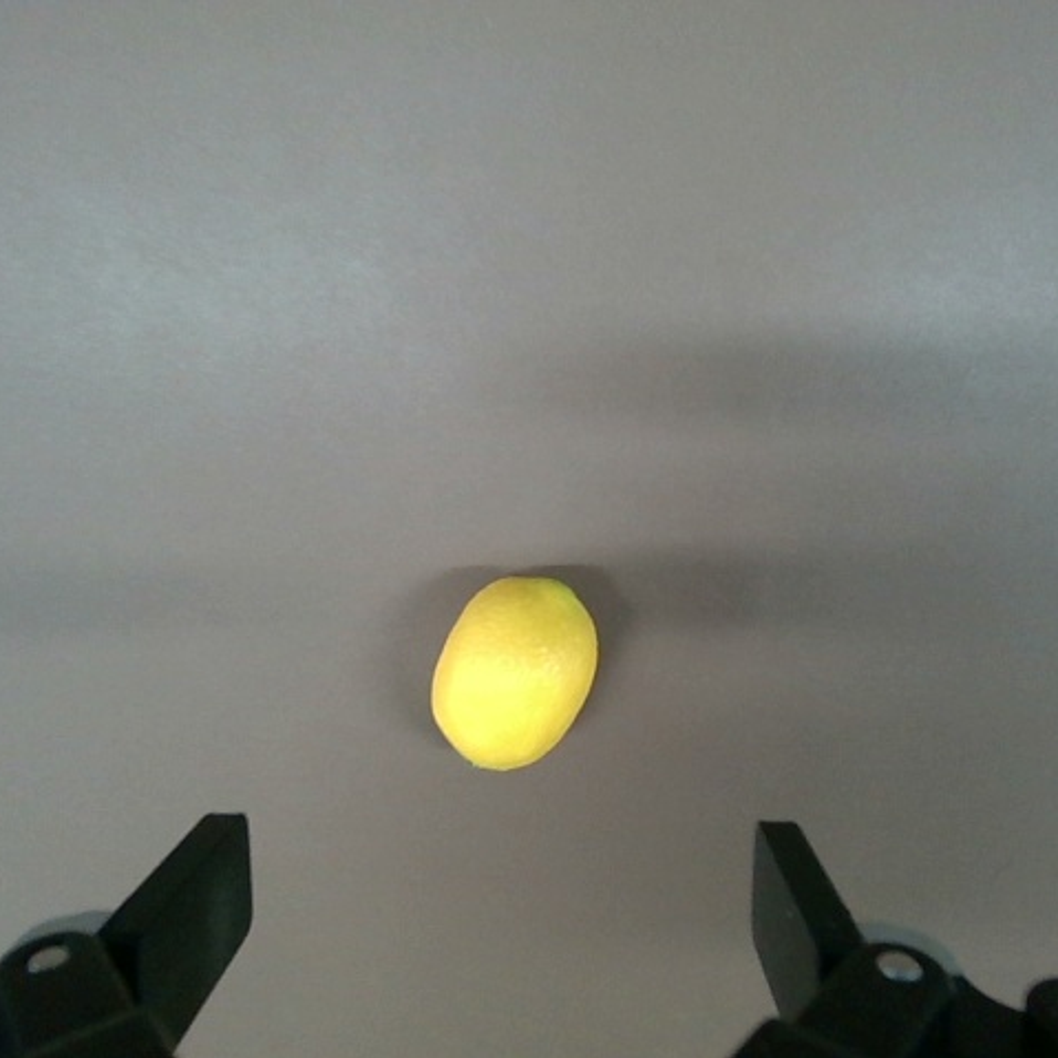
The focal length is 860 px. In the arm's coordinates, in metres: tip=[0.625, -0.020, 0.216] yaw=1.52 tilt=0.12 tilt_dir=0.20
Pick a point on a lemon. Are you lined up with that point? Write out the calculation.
Lemon: at (513, 679)
Where the gripper would land: (517, 610)
Gap right in the image ≈ -0.003 m
Gap up in the image ≈ -0.024 m
Image right, in the arm's axes = (cos(yaw), sin(yaw)) = (cos(1.52), sin(1.52)) = (0.051, 0.999)
Image up, in the arm's axes = (-sin(yaw), cos(yaw)) = (-0.999, 0.051)
Move = gap right * image right + gap up * image up = -0.003 * (0.051, 0.999) + (-0.024) * (-0.999, 0.051) = (0.024, -0.004) m
Goal = tip + move = (0.625, -0.020) + (0.024, -0.004) = (0.649, -0.024) m
Distance to move = sqrt(0.024^2 + (-0.004)^2) = 0.024 m
Lined up (within 0.02 m)? 0.024 >= 0.02, so no
